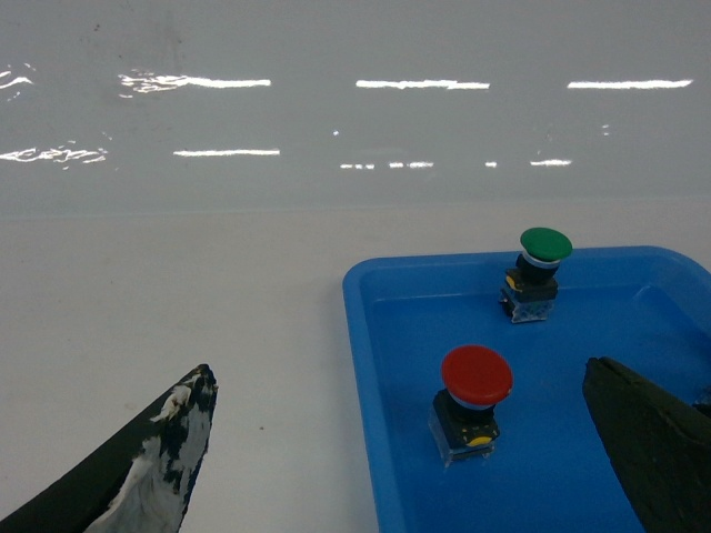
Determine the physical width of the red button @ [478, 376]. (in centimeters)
I'd estimate 3.7 centimeters.

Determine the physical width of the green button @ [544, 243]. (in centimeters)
I'd estimate 3.8 centimeters.

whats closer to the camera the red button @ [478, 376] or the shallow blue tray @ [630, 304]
That would be the red button.

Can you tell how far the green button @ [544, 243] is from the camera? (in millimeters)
I'd say 339 millimeters.

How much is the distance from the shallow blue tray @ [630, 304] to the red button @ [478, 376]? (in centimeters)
They're about 24.7 centimeters apart.

